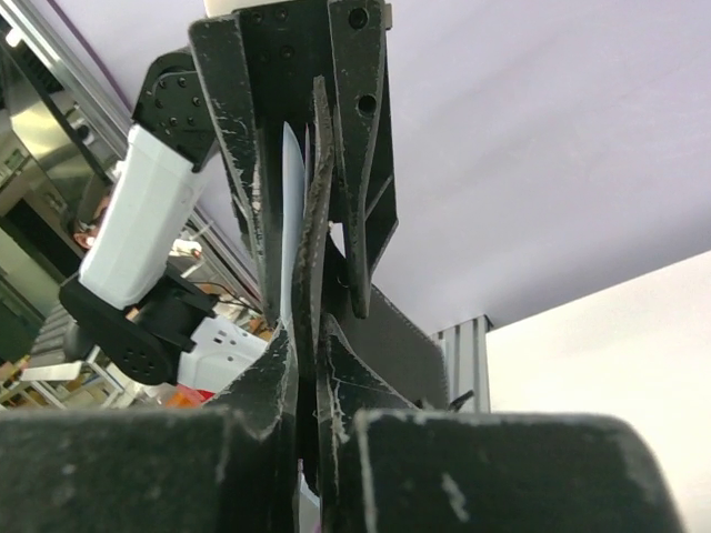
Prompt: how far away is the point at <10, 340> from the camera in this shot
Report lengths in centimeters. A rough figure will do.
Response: Looks like 415 cm.

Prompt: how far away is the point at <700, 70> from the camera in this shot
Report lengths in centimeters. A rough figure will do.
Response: Looks like 54 cm.

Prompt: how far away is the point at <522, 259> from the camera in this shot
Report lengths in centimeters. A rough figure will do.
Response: Looks like 69 cm.

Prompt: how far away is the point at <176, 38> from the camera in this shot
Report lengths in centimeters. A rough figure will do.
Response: Looks like 62 cm.

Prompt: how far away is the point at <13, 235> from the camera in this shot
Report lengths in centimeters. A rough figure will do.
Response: Looks like 416 cm.

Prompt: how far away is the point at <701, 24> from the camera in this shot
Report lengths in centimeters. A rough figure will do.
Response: Looks like 52 cm.

